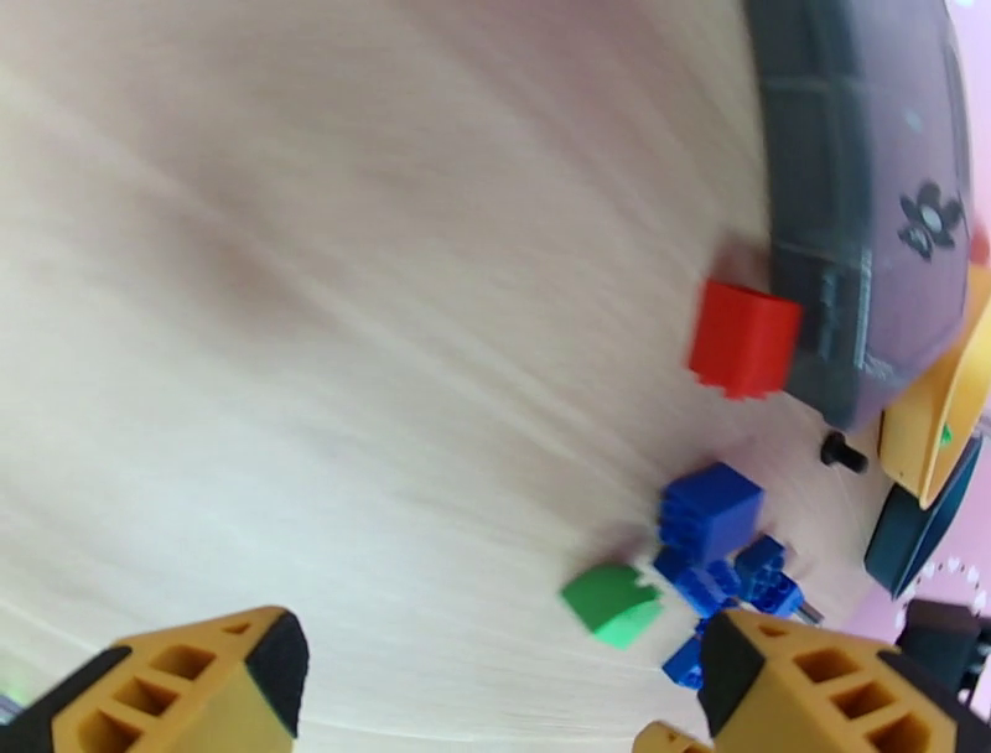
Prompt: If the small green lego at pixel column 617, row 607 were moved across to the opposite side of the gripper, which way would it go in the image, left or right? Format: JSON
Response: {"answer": "left"}

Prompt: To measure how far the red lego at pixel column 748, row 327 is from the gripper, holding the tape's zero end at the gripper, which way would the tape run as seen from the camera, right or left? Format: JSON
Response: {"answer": "right"}

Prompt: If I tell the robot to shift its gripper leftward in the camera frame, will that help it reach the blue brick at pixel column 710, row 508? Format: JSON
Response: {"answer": "no"}

